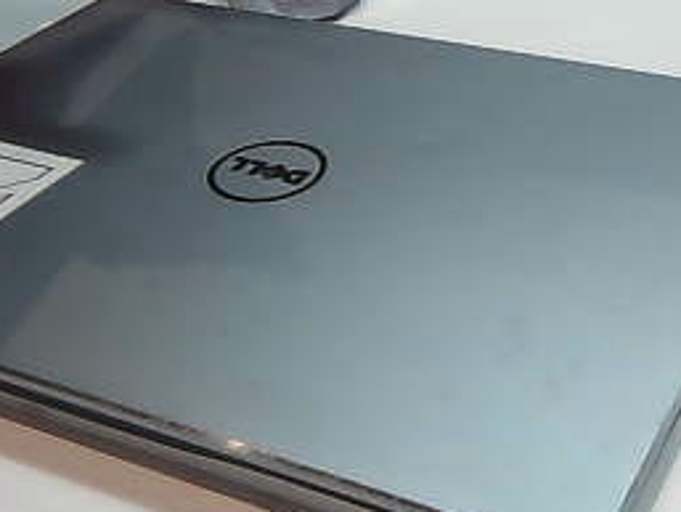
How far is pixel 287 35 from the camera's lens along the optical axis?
50.6 cm

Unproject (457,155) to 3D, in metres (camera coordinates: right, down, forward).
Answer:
(0.040, -0.034, 0.408)

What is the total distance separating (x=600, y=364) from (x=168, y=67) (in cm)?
24.6

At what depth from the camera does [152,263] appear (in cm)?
37.3

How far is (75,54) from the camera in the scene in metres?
0.510

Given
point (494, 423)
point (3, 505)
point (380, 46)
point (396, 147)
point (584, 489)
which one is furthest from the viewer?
point (380, 46)

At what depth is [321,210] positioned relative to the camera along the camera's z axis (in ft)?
1.272

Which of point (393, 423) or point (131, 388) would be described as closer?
point (393, 423)

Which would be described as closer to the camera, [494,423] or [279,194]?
[494,423]

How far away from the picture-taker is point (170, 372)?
1.080ft

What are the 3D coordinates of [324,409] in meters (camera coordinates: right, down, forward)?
(-0.004, 0.039, 0.310)

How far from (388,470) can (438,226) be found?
105mm

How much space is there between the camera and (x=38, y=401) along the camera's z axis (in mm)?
336

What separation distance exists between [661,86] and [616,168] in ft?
0.201

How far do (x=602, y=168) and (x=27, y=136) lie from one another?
20.9 centimetres

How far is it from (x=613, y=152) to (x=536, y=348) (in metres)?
0.107

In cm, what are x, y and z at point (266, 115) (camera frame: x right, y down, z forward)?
(-2.7, -5.2, 44.6)

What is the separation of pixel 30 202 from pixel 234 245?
0.078 metres

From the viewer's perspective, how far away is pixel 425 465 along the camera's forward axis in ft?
0.951

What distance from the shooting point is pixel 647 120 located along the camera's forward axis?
41.5 centimetres

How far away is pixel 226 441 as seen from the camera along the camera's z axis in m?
0.306

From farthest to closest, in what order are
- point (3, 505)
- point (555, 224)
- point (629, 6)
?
point (629, 6)
point (555, 224)
point (3, 505)

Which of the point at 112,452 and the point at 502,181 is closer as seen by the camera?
the point at 112,452
